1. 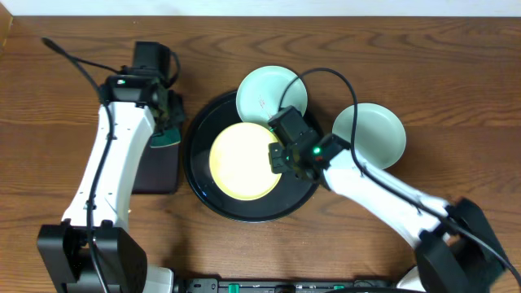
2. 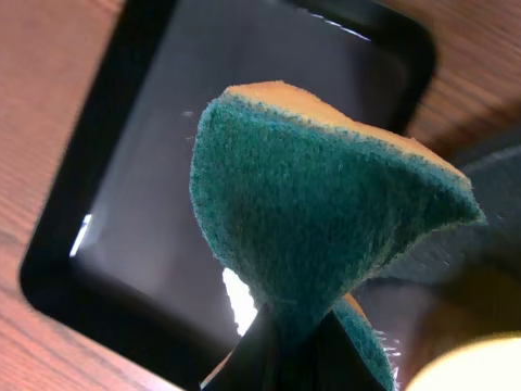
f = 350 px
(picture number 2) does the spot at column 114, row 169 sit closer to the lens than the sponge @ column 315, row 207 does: Nope.
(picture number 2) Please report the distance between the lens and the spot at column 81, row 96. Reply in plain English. Close to 27.8 cm.
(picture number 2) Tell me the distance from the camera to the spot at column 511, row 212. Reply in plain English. Maybe 22.3 cm.
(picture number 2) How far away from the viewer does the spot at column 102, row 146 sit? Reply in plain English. 26.3 cm or so.
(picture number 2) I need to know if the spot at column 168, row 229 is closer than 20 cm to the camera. Nope.
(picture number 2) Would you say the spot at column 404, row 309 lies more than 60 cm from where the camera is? Nope.
